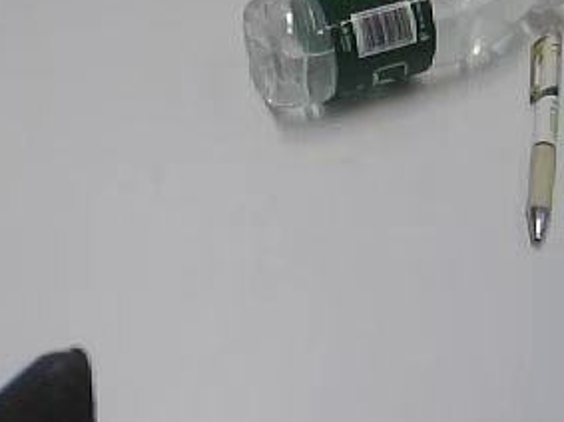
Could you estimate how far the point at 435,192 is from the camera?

44.7 cm

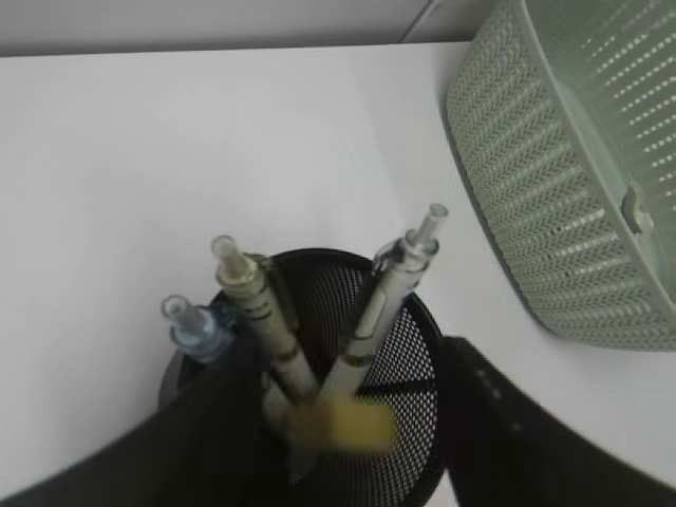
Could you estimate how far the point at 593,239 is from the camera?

23.7 cm

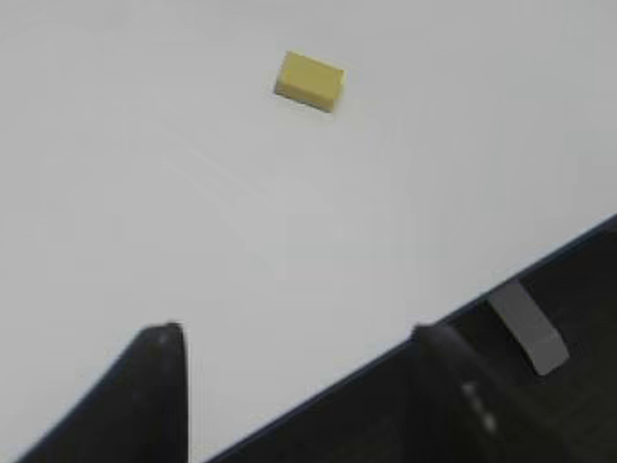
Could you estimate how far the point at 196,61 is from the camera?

43.9 cm

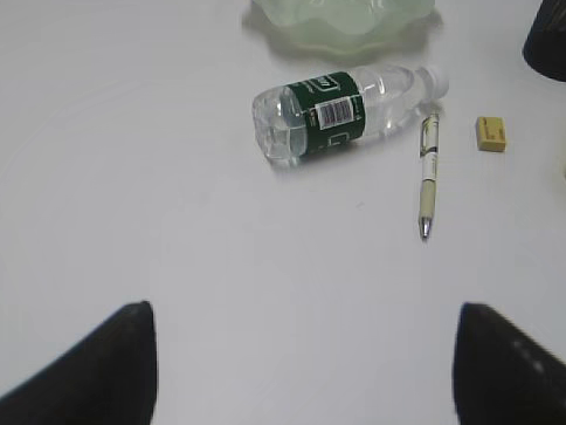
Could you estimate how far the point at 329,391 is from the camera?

35.5 cm

